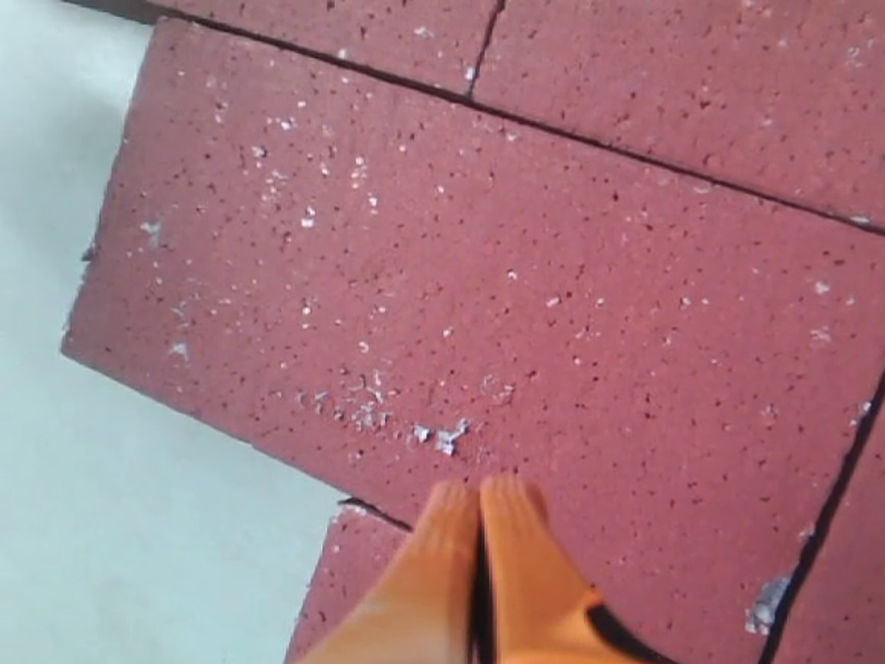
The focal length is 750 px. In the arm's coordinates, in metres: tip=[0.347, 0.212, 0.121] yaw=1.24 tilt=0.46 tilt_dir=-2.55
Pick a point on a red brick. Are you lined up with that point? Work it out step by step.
Red brick: pixel (878, 654)
Spot straight below the gripper: (599, 430)
Gap right in the image ≈ 0.069 m
Gap up in the image ≈ -0.046 m
Image right, in the arm's axes = (cos(yaw), sin(yaw)) = (cos(1.24), sin(1.24)) = (0.325, 0.946)
Image up, in the arm's axes = (-sin(yaw), cos(yaw)) = (-0.946, 0.325)
Move = gap right × image right + gap up × image up = 0.069 × (0.325, 0.946) + (-0.046) × (-0.946, 0.325) = (0.066, 0.050) m
Goal = tip + move = (0.347, 0.212) + (0.066, 0.050) = (0.413, 0.262) m
Length of the move = √(0.066² + 0.050²) = 0.083 m
Lined up (within 0.02 m)? 0.083 ≥ 0.02, so no
